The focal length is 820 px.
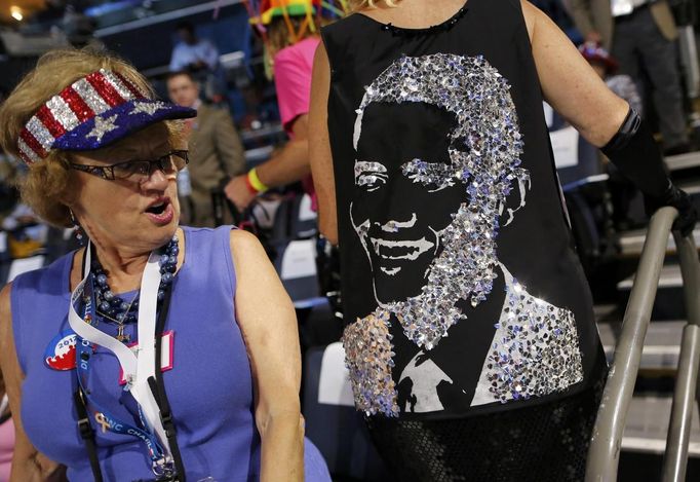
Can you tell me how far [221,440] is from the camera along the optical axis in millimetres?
1445

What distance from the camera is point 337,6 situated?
2.45 metres

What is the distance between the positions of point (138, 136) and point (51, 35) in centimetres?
827

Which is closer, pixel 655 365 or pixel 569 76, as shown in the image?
pixel 569 76

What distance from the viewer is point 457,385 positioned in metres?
1.35

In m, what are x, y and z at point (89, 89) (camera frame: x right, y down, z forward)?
(-0.45, -0.26, 1.42)

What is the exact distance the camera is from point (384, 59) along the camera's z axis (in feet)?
4.61

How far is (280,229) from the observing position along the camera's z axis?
15.9ft

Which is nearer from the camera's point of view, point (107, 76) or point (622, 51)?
point (107, 76)

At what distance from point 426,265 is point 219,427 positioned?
0.46 metres

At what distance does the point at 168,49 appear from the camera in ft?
35.7

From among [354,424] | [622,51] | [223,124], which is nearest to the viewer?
[354,424]

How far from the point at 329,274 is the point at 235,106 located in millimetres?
6639

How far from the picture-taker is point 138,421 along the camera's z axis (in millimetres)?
1408

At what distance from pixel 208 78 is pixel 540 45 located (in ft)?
24.0

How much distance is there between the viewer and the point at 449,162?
1363mm

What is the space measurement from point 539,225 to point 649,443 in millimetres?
1293

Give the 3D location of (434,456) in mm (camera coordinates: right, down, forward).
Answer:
(150, 382, 1446)

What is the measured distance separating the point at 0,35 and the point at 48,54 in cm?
763

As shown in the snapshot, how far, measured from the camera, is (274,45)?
8.04 feet

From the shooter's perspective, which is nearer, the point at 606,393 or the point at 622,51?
the point at 606,393

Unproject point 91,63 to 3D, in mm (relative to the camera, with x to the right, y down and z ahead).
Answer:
(-468, -322, 1479)

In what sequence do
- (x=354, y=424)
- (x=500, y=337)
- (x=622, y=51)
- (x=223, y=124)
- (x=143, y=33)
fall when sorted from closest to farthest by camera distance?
(x=500, y=337) < (x=354, y=424) < (x=622, y=51) < (x=223, y=124) < (x=143, y=33)
